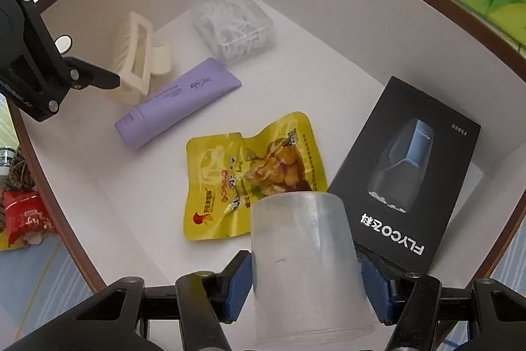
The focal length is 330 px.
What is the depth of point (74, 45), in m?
0.23
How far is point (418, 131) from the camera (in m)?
0.22
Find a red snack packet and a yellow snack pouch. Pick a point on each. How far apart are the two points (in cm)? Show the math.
Red snack packet: at (25, 213), depth ~ 20.6 cm
Yellow snack pouch: at (233, 170), depth ~ 23.8 cm
Gap in the image plane ~ 18.9 cm
Depth gap = 23.8 - 20.6 = 3.2 cm
Distance = sqrt(gap in the image plane**2 + depth gap**2) = sqrt(18.9**2 + 3.2**2) = 19.2 cm
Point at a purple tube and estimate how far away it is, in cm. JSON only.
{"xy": [208, 80], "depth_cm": 27.3}
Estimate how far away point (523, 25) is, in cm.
30.1
